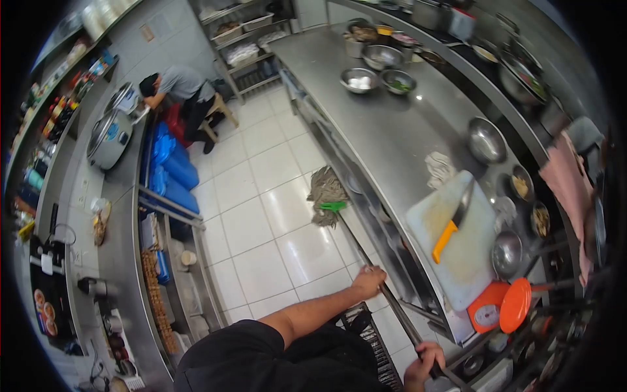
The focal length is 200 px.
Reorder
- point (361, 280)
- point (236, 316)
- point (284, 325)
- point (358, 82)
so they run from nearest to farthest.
point (284, 325) → point (361, 280) → point (358, 82) → point (236, 316)

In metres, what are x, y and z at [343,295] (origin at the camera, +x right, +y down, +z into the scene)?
(0.086, 0.275, 0.517)

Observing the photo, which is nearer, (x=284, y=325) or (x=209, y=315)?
(x=284, y=325)

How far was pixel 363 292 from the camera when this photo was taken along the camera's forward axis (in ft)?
1.760

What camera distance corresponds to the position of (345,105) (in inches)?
31.51

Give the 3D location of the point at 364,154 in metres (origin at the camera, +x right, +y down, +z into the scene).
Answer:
(0.186, -0.156, 0.688)

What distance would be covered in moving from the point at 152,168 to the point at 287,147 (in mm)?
1210

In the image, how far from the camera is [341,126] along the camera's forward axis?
0.749 meters

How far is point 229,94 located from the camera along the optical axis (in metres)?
2.102

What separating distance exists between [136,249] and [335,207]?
1.288m

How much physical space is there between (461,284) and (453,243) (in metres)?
0.138

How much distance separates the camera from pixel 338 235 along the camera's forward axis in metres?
1.444

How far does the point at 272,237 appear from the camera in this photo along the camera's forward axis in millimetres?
1499

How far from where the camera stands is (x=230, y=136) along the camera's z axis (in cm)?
192.0

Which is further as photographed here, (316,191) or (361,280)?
(316,191)

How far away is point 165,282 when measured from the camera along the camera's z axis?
91.3 cm

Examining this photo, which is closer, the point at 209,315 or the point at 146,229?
the point at 146,229

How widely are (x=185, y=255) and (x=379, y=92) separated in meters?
1.639

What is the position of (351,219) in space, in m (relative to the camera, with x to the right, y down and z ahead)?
(0.285, 0.157, 1.447)

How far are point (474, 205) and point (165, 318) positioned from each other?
1.446m

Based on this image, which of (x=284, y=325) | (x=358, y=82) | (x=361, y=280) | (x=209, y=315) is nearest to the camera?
(x=284, y=325)

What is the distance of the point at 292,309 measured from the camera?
421 millimetres

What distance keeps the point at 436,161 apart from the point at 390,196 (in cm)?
22.3
